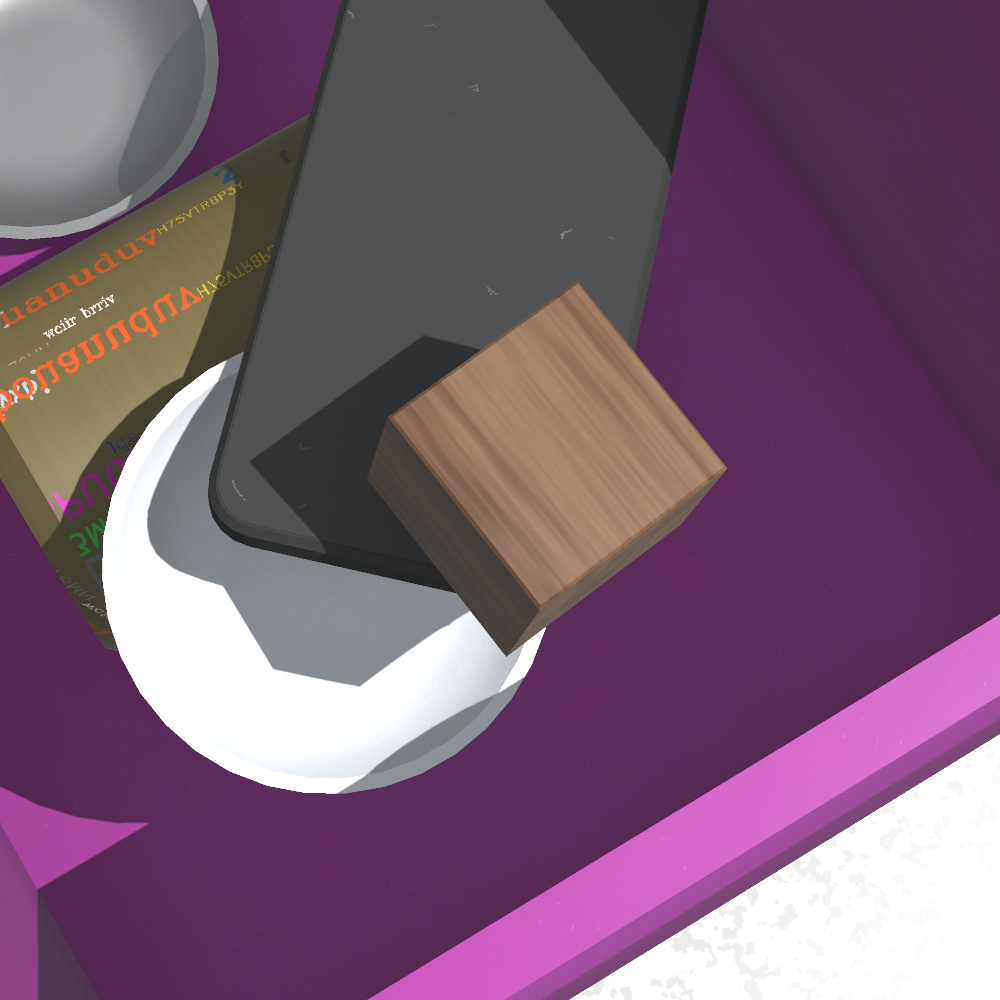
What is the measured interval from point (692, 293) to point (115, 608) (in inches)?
7.21

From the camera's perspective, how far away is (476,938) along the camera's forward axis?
38.2cm

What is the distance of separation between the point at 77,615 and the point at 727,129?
0.641ft

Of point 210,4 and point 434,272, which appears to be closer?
point 434,272

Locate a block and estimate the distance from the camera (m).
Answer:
[541, 467], 0.460 m

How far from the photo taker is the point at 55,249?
63.4 centimetres

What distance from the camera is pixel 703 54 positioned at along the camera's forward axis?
0.65 m

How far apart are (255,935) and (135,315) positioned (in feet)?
0.49

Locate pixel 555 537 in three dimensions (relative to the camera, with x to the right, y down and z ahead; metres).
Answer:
(0.010, 0.007, 0.457)

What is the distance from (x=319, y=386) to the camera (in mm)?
512

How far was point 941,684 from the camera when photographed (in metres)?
0.39

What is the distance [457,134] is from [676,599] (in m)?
0.14

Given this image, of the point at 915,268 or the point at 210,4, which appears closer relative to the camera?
the point at 915,268

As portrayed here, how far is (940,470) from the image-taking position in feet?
2.04

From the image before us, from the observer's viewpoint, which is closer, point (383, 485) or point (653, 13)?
point (383, 485)

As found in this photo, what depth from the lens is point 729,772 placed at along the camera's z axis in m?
0.61

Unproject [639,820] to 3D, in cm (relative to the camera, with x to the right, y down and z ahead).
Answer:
(3.2, 7.3, 60.3)

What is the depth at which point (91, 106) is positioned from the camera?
25.12 inches
